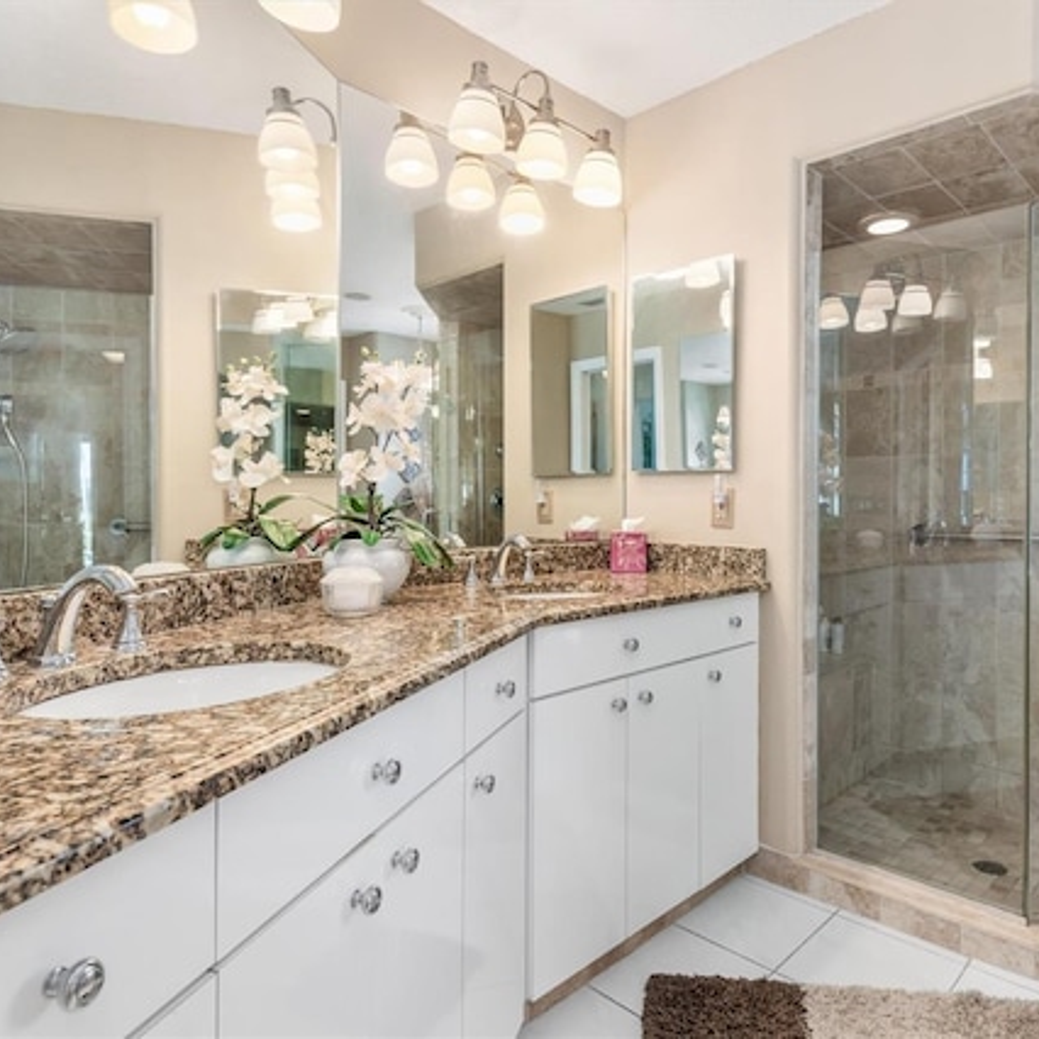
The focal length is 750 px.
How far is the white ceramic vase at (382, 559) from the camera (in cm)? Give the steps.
Edge pixels: (322, 567), (412, 567)
Actual span ≈ 21.1 cm
Span in the image = 412 − 322 = 90 px
Distance from the camera = focal length × actual span ÷ span in the image = 750 × 21.1 ÷ 90 = 175.8 cm
